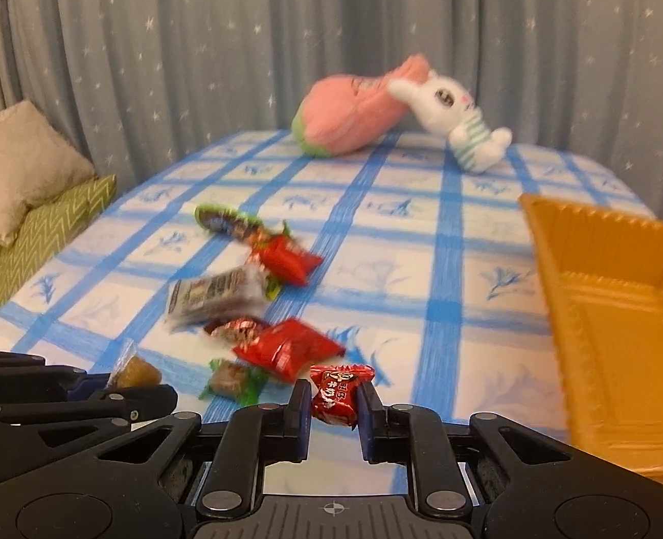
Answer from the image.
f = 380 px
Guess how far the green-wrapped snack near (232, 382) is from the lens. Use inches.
8.6 inches
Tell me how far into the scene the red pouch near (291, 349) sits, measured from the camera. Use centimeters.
21.8 centimeters
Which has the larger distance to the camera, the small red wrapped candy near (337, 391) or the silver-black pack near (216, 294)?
the silver-black pack
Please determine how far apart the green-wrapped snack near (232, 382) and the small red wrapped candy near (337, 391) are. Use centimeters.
11.2 centimeters
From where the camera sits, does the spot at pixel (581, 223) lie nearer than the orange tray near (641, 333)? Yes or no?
no
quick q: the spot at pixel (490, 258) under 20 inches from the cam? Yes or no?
yes
